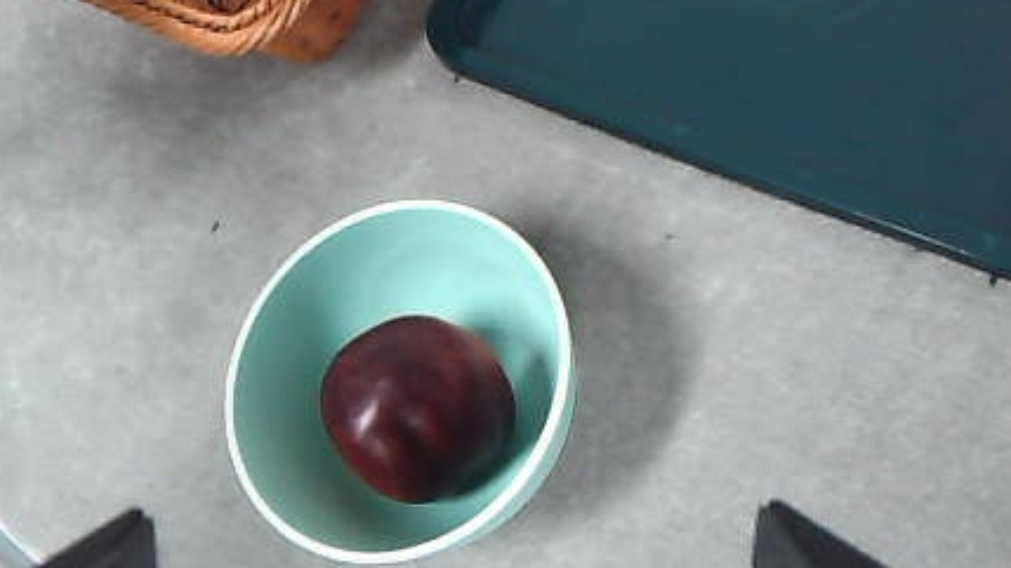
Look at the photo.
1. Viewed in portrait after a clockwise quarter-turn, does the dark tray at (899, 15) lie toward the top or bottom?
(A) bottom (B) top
(A) bottom
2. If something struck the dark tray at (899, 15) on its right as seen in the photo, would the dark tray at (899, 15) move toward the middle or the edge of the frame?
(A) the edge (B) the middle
(B) the middle
